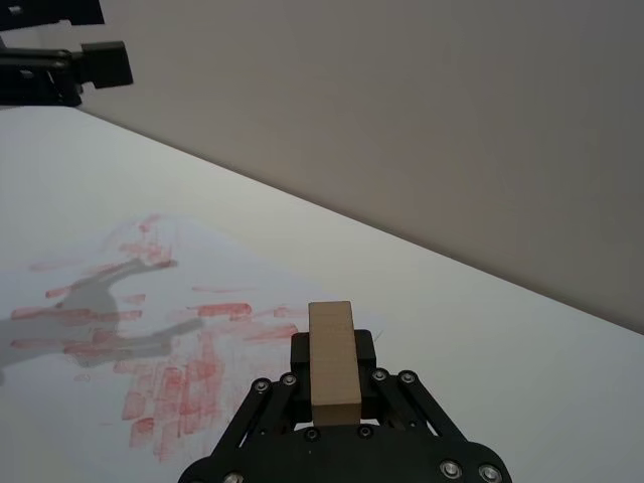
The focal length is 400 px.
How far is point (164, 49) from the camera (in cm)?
52.7
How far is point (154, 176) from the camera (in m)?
0.50
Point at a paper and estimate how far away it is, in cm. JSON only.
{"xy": [139, 332], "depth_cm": 28.8}
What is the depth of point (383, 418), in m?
0.14
